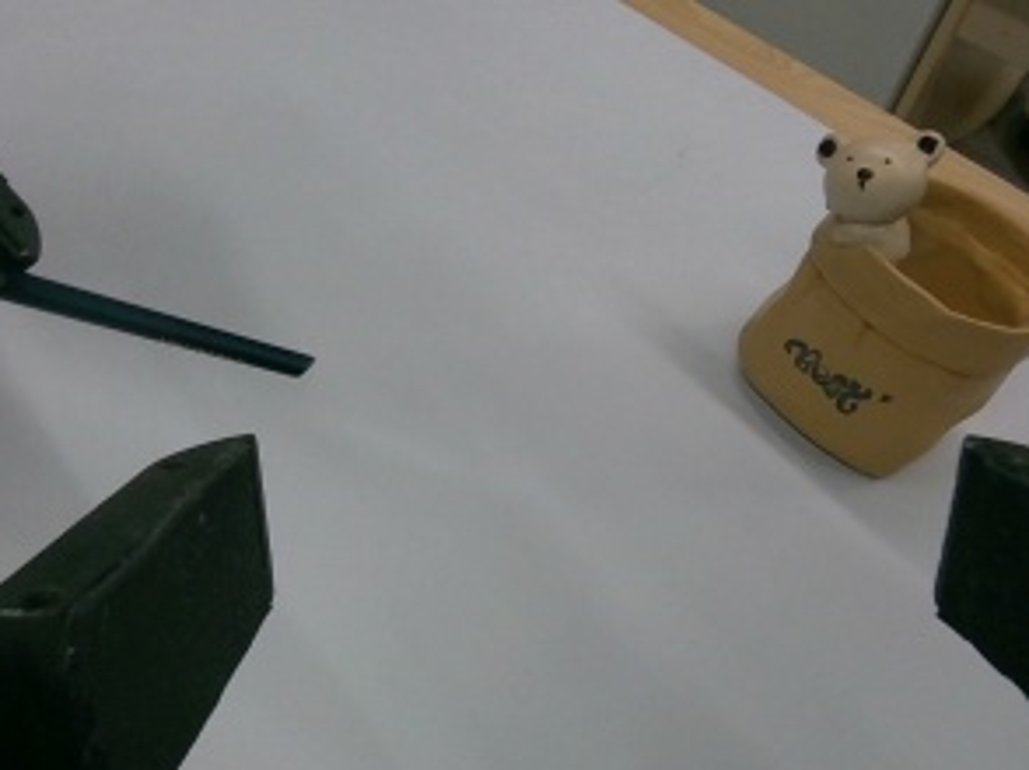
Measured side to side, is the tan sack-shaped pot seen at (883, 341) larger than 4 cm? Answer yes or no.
Yes
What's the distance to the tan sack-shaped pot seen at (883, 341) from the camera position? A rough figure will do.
About 9 in
